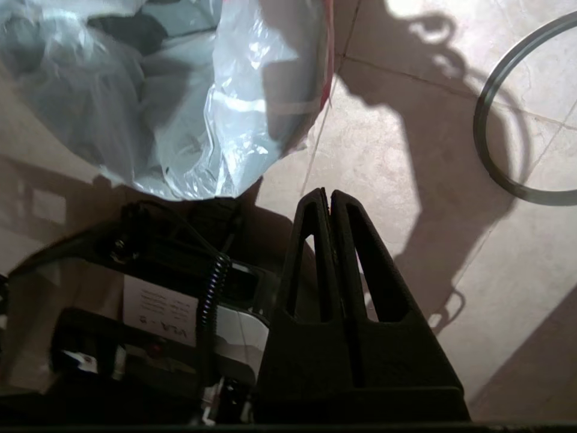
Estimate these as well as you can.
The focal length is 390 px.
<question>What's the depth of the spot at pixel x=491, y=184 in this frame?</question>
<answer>22.2 in</answer>
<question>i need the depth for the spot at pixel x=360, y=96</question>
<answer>21.1 in</answer>
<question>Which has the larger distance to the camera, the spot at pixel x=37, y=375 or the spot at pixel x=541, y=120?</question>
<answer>the spot at pixel x=37, y=375</answer>
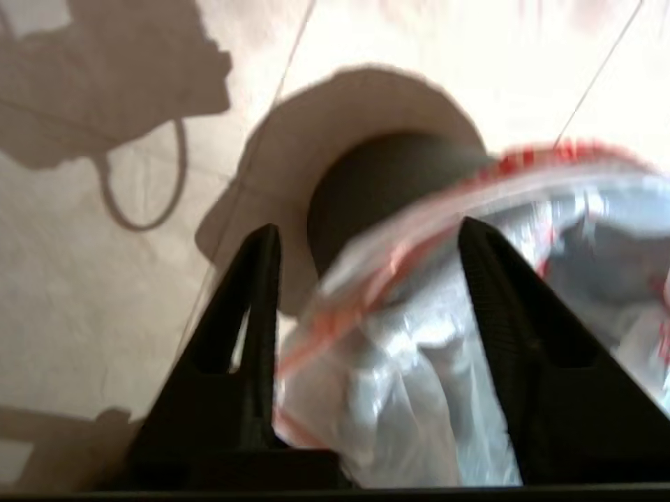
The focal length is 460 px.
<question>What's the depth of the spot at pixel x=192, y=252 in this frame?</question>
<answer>18.5 in</answer>
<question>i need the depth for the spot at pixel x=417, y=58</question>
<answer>17.1 in</answer>
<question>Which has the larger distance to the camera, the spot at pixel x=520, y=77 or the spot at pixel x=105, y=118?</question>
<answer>the spot at pixel x=520, y=77</answer>
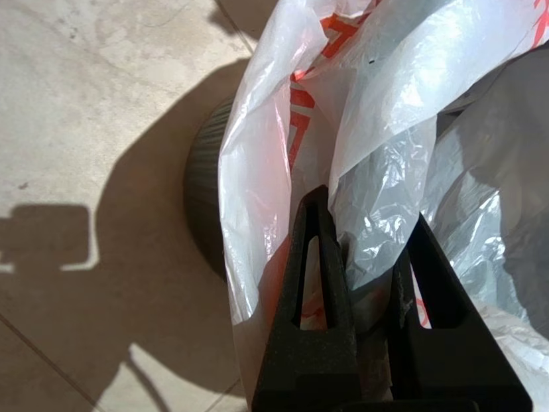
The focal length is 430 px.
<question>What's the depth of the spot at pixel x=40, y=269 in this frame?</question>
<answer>14.2 in</answer>
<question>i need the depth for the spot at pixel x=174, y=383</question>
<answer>15.5 in</answer>
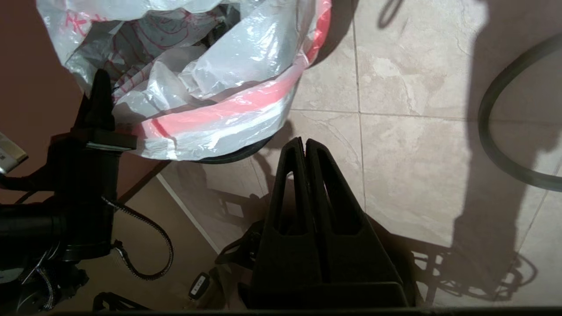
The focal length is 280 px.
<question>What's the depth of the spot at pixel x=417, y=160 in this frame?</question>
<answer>21.4 in</answer>
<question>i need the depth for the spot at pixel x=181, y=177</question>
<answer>41.1 in</answer>
